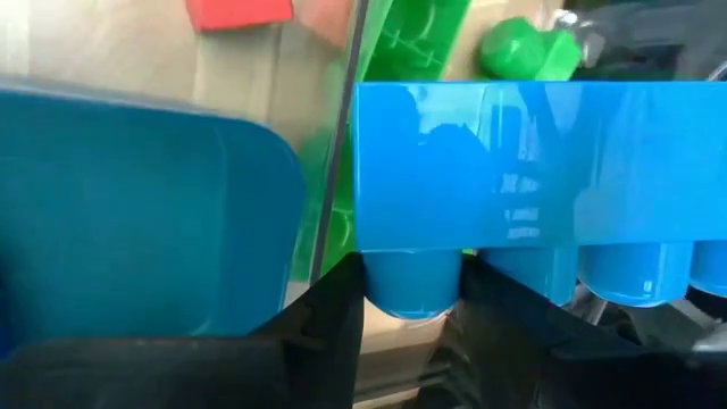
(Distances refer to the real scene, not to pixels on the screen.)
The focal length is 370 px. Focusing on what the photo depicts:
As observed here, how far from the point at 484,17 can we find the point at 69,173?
19.7cm

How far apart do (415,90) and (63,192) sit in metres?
0.135

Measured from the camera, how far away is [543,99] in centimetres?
8.0

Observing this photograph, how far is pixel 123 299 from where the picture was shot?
0.158 metres

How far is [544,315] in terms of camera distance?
68 millimetres

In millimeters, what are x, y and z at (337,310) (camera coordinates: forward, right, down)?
(71, -6, 20)

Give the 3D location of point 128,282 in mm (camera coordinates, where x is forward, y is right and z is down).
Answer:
(156, -102, 32)

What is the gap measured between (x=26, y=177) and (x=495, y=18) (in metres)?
0.216

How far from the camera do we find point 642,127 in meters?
0.082

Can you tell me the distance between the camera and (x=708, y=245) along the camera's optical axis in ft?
0.306

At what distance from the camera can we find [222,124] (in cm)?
14.9

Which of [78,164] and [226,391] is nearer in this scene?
[226,391]

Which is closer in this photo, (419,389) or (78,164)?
(78,164)

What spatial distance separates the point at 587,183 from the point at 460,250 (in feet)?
0.108

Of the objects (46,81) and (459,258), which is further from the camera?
(46,81)

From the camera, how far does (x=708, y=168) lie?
8.5cm

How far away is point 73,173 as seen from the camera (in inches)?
5.19

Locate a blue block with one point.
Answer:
(534, 283)
